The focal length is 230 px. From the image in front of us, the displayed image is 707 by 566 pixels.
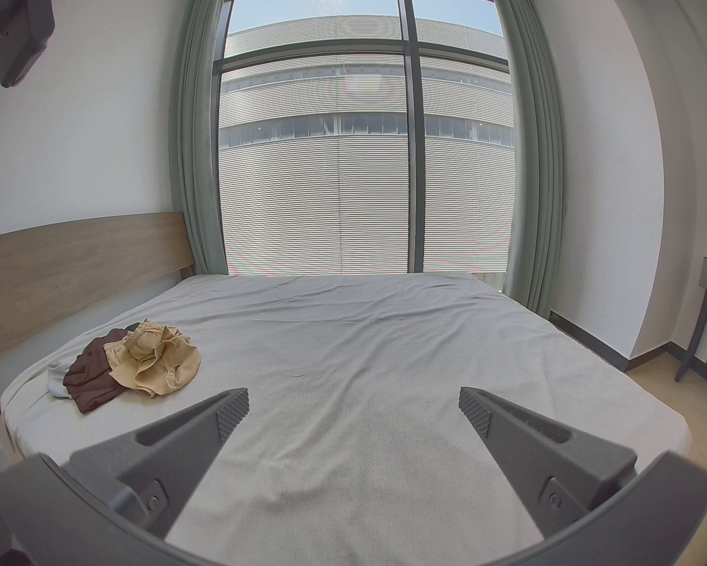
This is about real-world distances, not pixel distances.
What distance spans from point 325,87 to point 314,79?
112mm

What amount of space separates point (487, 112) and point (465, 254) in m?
1.063

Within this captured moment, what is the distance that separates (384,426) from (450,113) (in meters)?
1.778

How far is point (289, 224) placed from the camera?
1542 millimetres

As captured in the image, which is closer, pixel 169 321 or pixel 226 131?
pixel 169 321

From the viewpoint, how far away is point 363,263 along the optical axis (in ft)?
5.358

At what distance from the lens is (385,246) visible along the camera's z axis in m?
1.605

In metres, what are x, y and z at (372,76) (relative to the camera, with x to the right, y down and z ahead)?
(0.137, -1.467, 1.261)

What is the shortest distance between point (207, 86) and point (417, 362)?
201.8 cm

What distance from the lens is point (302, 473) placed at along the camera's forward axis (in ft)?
0.987

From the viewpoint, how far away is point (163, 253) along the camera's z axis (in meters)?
1.170

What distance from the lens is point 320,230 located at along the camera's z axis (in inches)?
61.44

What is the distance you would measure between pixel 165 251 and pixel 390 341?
146.3 cm

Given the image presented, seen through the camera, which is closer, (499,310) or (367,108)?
(499,310)

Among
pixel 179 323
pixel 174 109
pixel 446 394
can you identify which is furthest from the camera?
pixel 174 109

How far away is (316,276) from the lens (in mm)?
1439

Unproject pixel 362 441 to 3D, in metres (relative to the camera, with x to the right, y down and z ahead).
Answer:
(0.017, 0.285, 0.359)

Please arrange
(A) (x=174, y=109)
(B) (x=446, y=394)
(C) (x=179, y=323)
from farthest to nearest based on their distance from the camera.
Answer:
(A) (x=174, y=109) > (C) (x=179, y=323) > (B) (x=446, y=394)

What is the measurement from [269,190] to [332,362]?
4.392ft

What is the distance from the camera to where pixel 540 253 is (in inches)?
52.04

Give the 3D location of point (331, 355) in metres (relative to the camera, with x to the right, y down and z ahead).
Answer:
(-0.061, 0.204, 0.630)

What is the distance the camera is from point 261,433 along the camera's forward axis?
375 mm

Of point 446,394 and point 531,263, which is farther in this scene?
point 531,263
